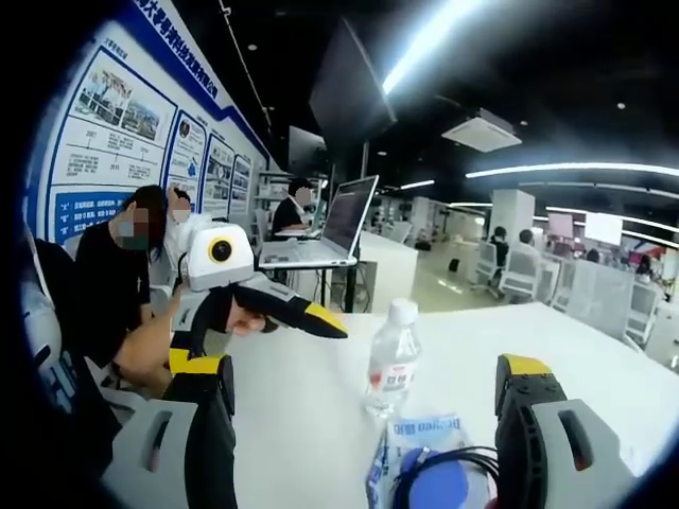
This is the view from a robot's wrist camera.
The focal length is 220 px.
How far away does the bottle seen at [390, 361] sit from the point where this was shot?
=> 23.1 centimetres
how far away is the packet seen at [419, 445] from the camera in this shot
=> 19.4 centimetres
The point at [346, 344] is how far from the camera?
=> 45.7 centimetres
